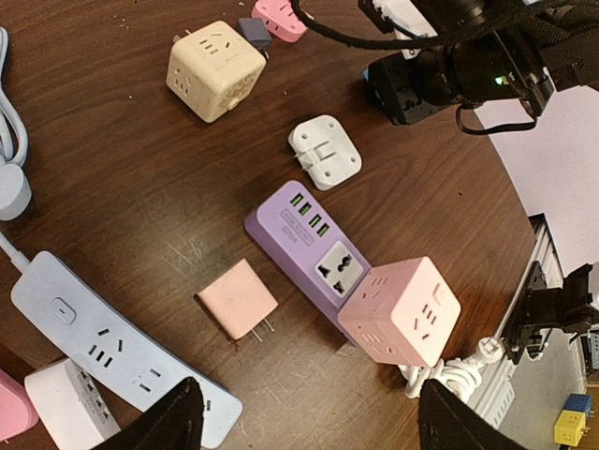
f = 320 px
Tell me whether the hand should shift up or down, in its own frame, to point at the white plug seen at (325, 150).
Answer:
Up
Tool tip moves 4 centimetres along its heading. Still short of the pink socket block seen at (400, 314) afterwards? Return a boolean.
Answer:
True
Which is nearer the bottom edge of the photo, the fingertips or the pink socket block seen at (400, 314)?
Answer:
The fingertips
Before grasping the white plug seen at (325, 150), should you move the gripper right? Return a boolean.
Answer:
True
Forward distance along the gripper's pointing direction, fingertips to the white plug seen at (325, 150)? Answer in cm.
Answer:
Roughly 22.5 centimetres
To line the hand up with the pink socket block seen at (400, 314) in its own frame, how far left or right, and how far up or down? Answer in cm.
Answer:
Right by 5.6 centimetres, down by 3.6 centimetres
